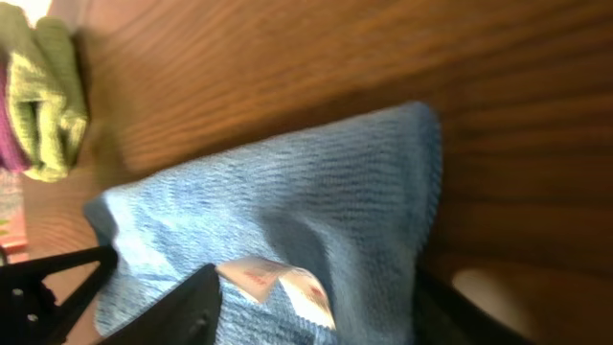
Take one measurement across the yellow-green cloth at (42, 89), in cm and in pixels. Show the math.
Actual span ≈ 15.7 cm
Endpoints: (30, 28), (61, 178)
Span in the image = √((61 - 30)² + (178 - 28)²) = 153 px
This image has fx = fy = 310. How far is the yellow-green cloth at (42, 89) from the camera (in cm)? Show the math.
Depth = focal length · actual span / span in the image = 310 · 15.7 / 153 = 31.8 cm
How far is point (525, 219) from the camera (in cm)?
7.4
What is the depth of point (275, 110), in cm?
12.9
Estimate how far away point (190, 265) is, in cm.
16.5
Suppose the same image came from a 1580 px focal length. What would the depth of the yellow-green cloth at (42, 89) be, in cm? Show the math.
Depth = focal length · actual span / span in the image = 1580 · 15.7 / 153 = 162.1 cm
